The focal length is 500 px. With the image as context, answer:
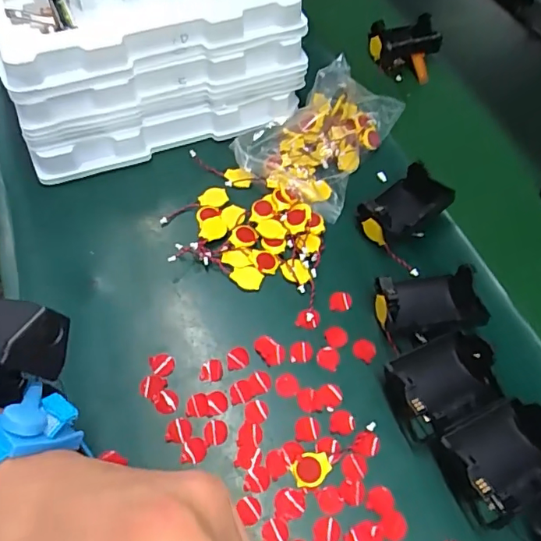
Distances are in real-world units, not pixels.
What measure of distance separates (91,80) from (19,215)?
13.7cm

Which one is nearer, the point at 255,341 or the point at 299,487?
the point at 299,487

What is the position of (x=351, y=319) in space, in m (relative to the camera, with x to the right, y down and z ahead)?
(0.061, 0.036, 0.374)

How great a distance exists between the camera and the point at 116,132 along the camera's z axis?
42.3cm

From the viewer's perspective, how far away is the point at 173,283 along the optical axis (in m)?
0.39

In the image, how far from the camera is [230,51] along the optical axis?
0.42 m

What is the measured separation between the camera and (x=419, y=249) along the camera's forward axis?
398 millimetres

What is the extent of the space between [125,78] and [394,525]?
37.3cm

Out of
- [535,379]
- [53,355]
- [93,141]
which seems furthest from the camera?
[93,141]

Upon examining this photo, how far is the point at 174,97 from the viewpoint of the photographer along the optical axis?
0.43m

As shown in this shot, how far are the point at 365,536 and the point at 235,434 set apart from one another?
3.86 inches

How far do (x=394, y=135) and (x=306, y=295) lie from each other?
0.19 meters

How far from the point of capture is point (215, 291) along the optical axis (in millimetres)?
382

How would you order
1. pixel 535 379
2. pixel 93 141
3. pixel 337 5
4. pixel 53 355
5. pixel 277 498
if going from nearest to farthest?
pixel 53 355
pixel 277 498
pixel 535 379
pixel 93 141
pixel 337 5

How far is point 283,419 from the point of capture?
13.02 inches

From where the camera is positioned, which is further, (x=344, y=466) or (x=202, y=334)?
(x=202, y=334)

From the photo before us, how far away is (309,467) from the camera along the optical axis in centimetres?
31.4

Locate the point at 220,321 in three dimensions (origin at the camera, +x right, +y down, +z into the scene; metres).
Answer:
(-0.037, 0.038, 0.368)

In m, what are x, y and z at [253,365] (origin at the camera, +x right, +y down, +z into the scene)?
(-0.012, 0.066, 0.350)

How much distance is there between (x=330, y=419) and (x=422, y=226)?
0.17m

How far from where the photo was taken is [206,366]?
0.35m

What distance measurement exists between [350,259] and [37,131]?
0.27 m

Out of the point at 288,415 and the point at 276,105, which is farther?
the point at 276,105
